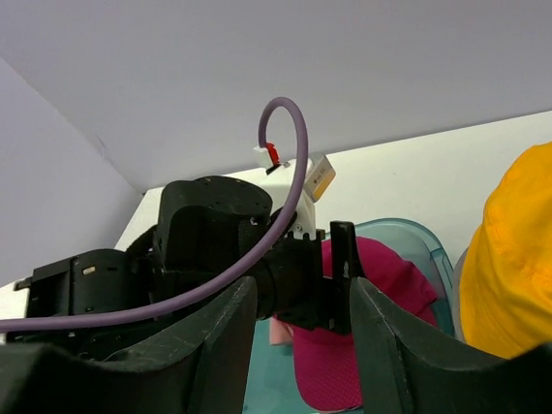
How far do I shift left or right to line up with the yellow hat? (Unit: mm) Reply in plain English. Something like 152 mm right.
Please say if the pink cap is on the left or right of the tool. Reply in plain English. The pink cap? right.
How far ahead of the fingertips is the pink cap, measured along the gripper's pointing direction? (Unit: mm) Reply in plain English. I'd say 80 mm.
